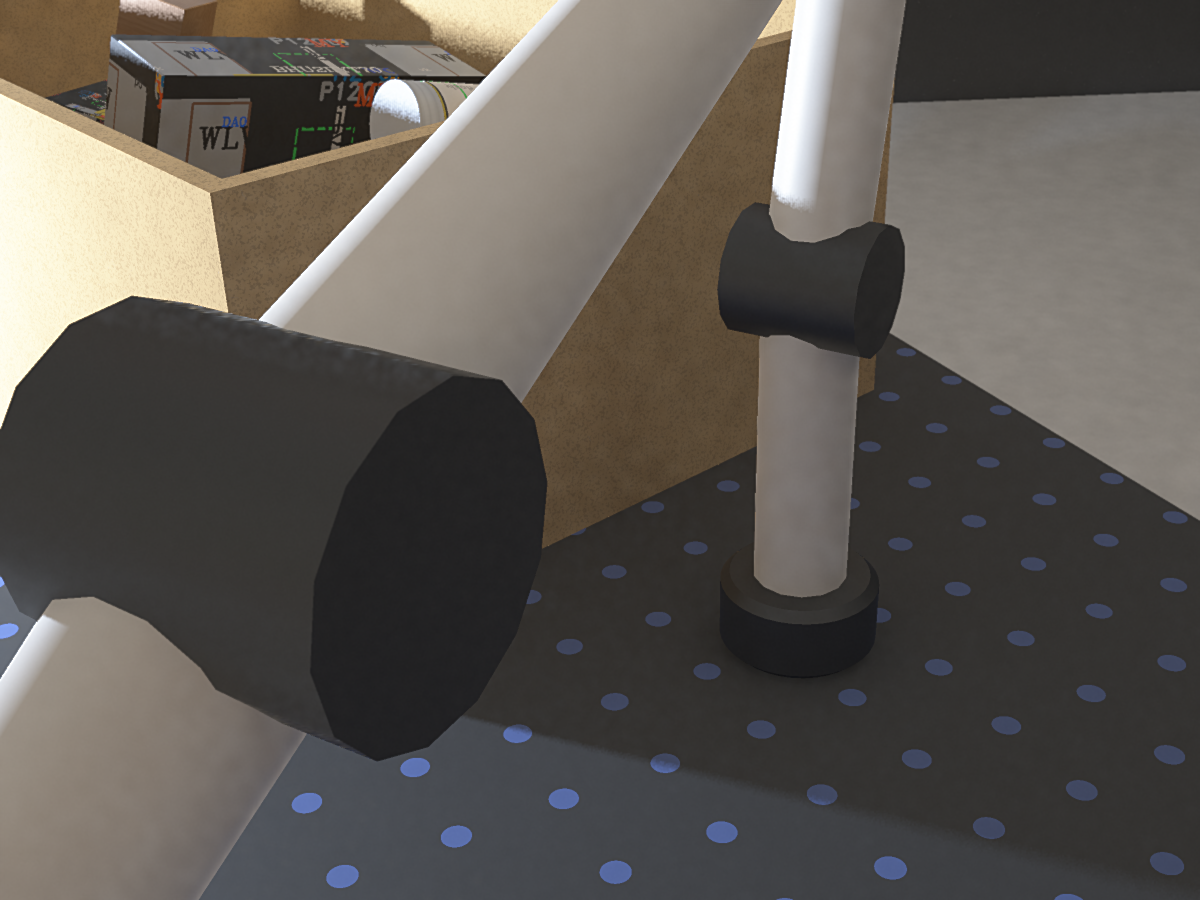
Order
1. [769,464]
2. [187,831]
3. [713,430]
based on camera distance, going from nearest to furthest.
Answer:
[187,831] → [769,464] → [713,430]

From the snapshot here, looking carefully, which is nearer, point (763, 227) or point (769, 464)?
point (763, 227)

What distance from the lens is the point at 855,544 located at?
29.75 inches

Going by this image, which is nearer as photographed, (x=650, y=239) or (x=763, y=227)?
(x=763, y=227)

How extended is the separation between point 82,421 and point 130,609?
0.026 metres

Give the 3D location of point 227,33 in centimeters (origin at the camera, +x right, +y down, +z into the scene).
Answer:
(-28.9, -32.3, 119.3)

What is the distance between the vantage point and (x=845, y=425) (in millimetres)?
622

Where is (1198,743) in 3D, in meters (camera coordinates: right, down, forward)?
(0.241, 0.118, 0.618)

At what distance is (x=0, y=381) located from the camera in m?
0.848

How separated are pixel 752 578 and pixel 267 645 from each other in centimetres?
49.5

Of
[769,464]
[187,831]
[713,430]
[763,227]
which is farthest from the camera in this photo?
[713,430]

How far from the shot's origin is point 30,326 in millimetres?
778

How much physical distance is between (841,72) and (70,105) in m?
0.553

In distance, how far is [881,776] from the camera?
1.987ft

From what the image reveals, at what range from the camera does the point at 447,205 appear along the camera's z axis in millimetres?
245

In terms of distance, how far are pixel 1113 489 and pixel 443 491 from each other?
661mm

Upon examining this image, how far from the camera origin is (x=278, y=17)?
1.217 m

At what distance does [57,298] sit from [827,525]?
380mm

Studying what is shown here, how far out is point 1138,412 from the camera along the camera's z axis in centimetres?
249.2

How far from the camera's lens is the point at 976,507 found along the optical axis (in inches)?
30.85

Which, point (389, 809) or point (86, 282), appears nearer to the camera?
point (389, 809)

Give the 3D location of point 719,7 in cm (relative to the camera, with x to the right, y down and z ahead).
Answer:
(2.6, -9.5, 33.0)

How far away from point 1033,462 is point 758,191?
210 mm
